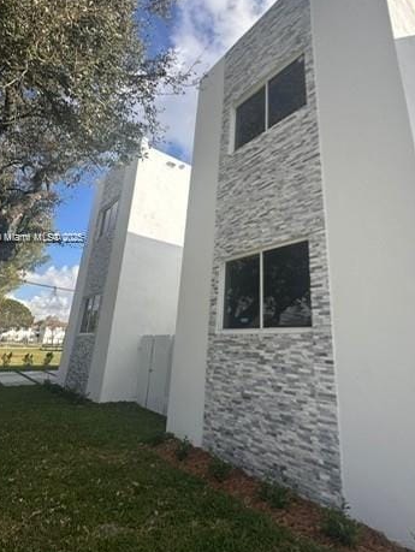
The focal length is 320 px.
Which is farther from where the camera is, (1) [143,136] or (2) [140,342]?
(2) [140,342]

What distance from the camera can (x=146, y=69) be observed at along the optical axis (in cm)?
672

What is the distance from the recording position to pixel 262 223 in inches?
217

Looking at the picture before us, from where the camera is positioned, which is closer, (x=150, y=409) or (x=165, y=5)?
(x=165, y=5)

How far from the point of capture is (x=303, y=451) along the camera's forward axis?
14.1 ft

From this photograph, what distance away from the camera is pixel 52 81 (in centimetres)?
518

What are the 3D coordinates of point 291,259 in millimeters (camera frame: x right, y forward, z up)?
(1364, 4951, 300)

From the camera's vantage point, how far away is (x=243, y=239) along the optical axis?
582cm

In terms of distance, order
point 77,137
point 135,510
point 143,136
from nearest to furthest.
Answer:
1. point 135,510
2. point 77,137
3. point 143,136

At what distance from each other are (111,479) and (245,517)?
2011mm

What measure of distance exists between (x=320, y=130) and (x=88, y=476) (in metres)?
6.14

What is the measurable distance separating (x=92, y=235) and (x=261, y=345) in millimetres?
11303

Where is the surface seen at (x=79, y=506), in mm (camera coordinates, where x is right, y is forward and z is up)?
(-1410, 4112, -2572)

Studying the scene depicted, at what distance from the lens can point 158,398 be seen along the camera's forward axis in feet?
30.3

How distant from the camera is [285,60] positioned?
5725 millimetres

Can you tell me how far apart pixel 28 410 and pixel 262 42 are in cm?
1062

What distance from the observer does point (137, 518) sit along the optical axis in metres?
3.86

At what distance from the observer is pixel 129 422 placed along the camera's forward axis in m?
7.94

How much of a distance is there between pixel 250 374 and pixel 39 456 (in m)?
3.61

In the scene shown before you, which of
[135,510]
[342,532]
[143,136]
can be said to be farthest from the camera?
[143,136]

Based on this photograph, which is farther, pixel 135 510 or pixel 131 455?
pixel 131 455

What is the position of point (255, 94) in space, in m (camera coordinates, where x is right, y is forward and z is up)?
(1.08, 6.51, 4.05)

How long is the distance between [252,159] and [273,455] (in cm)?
502
